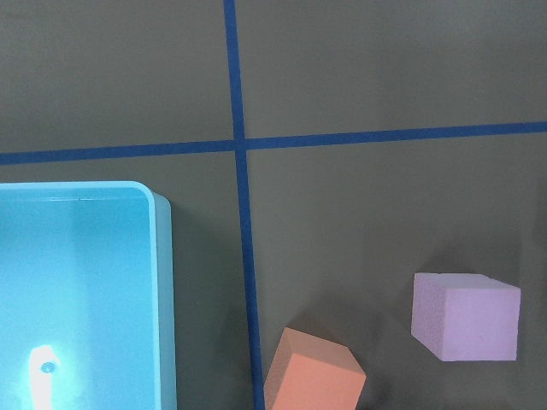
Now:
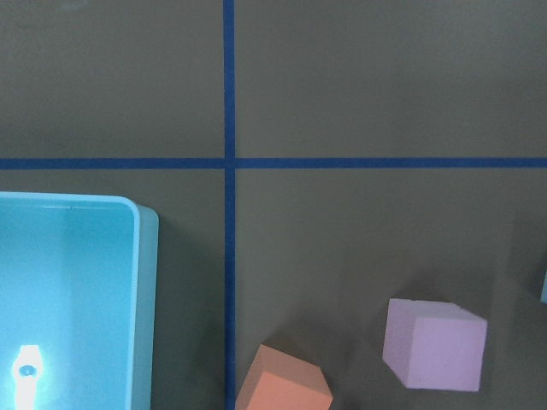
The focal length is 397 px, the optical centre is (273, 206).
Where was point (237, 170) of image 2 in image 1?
[248, 151]
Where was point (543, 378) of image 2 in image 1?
out of view
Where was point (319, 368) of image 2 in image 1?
[346, 348]
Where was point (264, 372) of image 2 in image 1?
[293, 355]
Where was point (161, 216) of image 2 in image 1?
[173, 203]
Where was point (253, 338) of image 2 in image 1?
[277, 321]
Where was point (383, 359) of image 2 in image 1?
[412, 334]
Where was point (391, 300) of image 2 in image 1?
[416, 274]
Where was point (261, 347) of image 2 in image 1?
[285, 330]
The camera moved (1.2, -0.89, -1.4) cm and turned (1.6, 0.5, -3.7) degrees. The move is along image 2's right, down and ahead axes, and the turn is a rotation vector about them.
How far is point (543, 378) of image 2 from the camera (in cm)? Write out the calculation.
Same point in image 1: out of view, so can't triangulate
Estimated depth ≈ 39.9 cm
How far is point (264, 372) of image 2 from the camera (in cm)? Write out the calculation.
Same point in image 1: (293, 355)
Lens distortion: small
Corrected for the turn = (293, 355) rotated by (-1.6, -0.5, 3.7) degrees = (280, 369)
Disparity in x = 280 - 264 = 16 px
Pixels from centre = 280 - 273 = 7 px
Depth = (focal length · move right - pixels from centre · move ahead) / disparity = (397 · 1.2 - 7 · (-1.4)) / 16 = (476.4 - (-9.8)) / 16 = 486.2 / 16 = 30.4 cm
